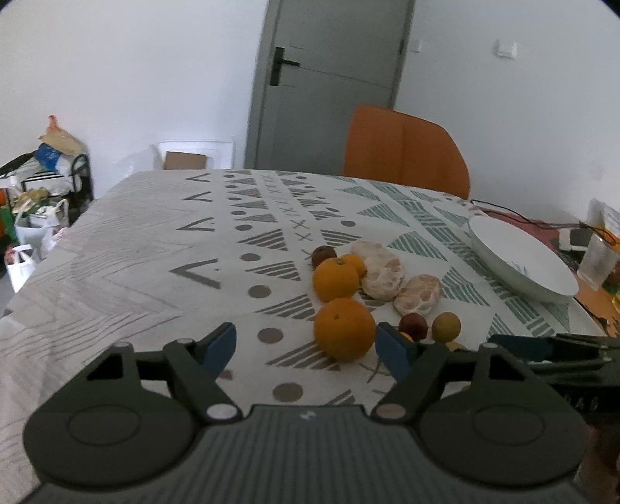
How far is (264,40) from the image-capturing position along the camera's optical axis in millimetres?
1234

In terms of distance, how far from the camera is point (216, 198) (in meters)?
0.369

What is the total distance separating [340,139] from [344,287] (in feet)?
5.426

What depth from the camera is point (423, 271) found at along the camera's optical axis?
0.303 meters

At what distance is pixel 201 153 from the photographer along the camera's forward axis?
59.21 inches

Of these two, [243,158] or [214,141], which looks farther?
[243,158]

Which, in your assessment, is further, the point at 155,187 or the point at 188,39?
the point at 188,39

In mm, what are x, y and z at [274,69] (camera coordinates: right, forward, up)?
(-188, 1353, 1055)

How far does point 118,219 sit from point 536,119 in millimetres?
1246

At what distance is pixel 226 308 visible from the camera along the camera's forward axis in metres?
0.210

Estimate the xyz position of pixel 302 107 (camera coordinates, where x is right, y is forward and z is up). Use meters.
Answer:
(-0.031, 1.521, 0.881)

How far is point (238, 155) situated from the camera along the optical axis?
159.9 centimetres

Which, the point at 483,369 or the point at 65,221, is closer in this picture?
the point at 483,369

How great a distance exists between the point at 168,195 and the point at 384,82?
169.9 centimetres

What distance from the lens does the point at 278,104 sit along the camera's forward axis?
1479mm

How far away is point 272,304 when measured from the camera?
0.225 metres

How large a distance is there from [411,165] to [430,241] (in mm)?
573

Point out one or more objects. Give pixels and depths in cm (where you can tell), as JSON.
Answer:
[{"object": "yellow-green fruit", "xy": [446, 327], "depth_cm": 20.8}, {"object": "grey door", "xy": [329, 78], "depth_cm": 145.3}, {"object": "patterned tablecloth", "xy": [155, 240], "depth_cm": 26.5}, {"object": "glass", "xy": [597, 264]}, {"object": "red fruit", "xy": [413, 327], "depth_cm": 20.4}, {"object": "orange chair", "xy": [403, 151], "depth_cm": 82.9}]
